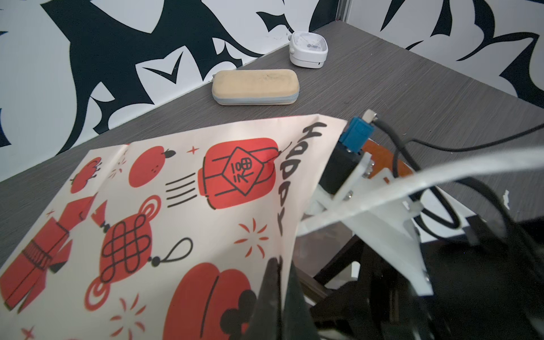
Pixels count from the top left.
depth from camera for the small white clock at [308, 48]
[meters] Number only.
0.455
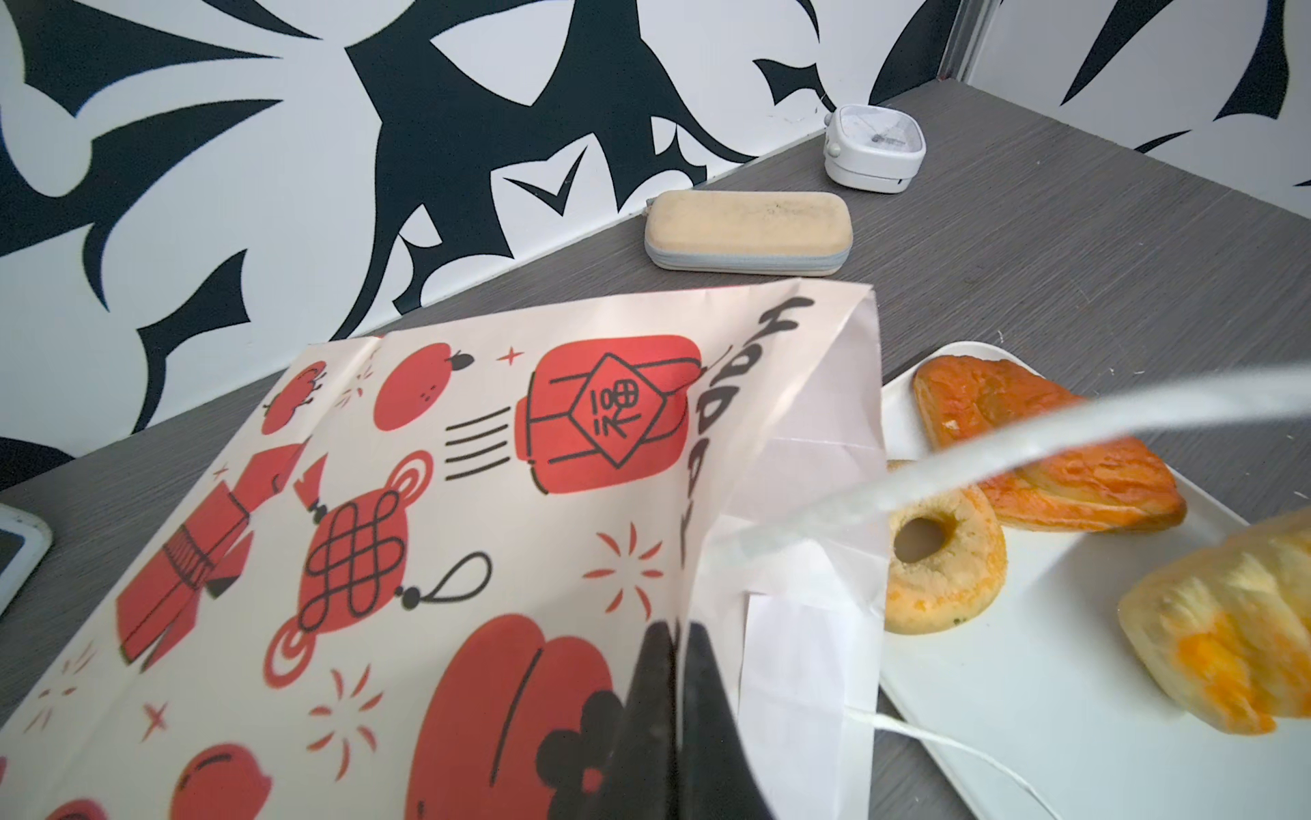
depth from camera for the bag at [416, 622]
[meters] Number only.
0.130
